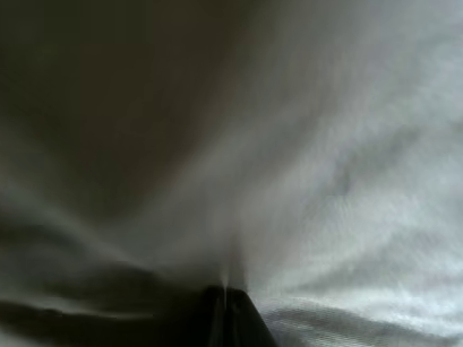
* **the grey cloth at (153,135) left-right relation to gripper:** left
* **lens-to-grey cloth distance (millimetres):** 87
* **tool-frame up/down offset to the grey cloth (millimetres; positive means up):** 43
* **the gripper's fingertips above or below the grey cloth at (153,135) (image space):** below
